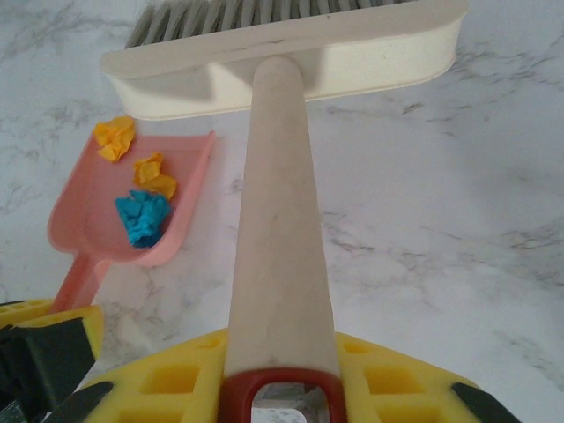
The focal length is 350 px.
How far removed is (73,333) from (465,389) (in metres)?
0.250

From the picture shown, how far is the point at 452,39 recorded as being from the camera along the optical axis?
14.0 centimetres

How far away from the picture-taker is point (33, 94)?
1.384 feet

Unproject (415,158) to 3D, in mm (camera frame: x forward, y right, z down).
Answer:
(240, 93, -39)

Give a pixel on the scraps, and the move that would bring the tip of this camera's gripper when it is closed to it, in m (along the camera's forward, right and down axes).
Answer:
(142, 217), offset (0.181, -0.111, -0.034)

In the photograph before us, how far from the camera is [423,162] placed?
23.7 centimetres

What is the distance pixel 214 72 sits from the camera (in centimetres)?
14.5

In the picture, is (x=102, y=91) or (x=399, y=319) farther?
(x=102, y=91)

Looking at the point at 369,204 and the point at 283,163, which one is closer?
the point at 283,163

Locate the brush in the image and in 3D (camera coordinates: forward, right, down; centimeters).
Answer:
[277, 220], at (8.9, -0.1, 0.2)

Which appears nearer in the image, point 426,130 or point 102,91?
point 426,130

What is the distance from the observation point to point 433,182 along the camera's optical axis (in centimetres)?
23.2

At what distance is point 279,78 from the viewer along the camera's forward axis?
0.425 ft

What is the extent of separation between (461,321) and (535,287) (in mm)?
45

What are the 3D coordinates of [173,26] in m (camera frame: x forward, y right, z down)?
(0.180, -0.057, -0.098)

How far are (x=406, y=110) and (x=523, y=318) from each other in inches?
6.01

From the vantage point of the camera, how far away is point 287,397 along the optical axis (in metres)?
0.069

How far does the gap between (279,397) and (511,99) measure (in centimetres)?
24.6

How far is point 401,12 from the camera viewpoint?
13.9cm
